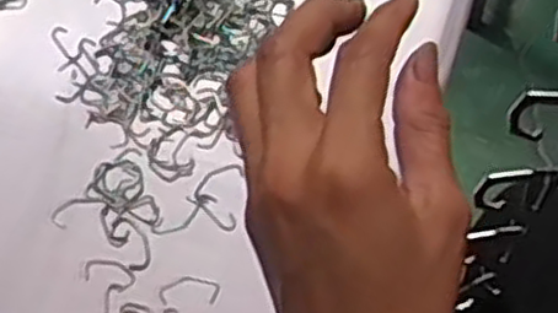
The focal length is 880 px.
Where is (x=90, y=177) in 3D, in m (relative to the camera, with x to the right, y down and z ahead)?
(-0.131, 0.015, 0.625)

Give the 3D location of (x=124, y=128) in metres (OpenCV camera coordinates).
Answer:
(-0.112, -0.021, 0.652)

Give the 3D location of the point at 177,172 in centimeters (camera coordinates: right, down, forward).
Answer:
(-7.2, 1.1, 63.1)

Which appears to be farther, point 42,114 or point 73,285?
point 42,114

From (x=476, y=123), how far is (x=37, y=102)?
124.1 centimetres

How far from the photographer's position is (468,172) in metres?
1.68

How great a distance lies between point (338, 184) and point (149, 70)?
0.45 meters

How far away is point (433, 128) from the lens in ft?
0.93

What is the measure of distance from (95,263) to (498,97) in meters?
1.39

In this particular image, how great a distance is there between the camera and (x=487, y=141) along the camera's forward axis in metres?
1.74

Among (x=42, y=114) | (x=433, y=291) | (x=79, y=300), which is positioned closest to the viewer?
(x=433, y=291)

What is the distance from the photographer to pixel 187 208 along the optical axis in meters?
0.61

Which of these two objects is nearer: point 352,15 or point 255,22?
point 352,15

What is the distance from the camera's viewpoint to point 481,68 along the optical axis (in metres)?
1.87

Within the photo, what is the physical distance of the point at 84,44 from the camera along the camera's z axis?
2.281 feet

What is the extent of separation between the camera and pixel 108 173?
0.63m

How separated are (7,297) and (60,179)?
90 millimetres

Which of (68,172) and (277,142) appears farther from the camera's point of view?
(68,172)

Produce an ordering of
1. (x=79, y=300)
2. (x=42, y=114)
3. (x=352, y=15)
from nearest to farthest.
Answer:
1. (x=352, y=15)
2. (x=79, y=300)
3. (x=42, y=114)

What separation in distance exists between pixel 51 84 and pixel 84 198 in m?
0.11

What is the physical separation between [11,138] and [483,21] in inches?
57.79

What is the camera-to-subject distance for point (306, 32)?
28.3 centimetres

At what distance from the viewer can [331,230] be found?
260 millimetres
